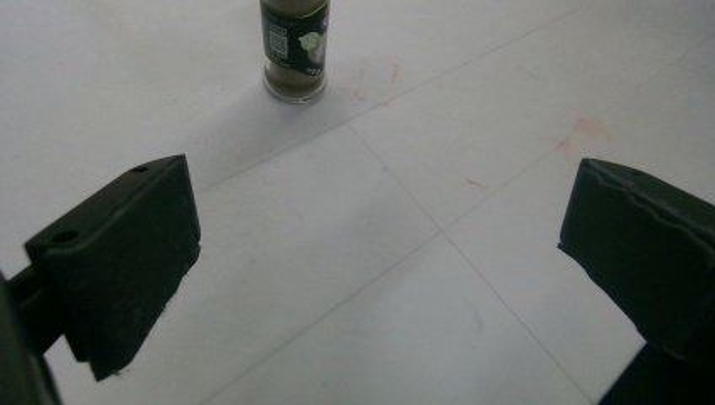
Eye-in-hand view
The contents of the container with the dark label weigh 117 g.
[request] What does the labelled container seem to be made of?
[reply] Clear glass
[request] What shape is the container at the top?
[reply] It is cylindrical.
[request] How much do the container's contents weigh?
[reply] The contents weigh 117 g.
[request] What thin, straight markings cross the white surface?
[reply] Lines
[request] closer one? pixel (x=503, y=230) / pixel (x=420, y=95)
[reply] pixel (x=503, y=230)
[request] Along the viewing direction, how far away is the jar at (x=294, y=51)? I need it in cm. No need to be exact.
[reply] about 20 cm
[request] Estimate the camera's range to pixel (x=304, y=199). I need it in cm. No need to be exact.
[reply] about 20 cm
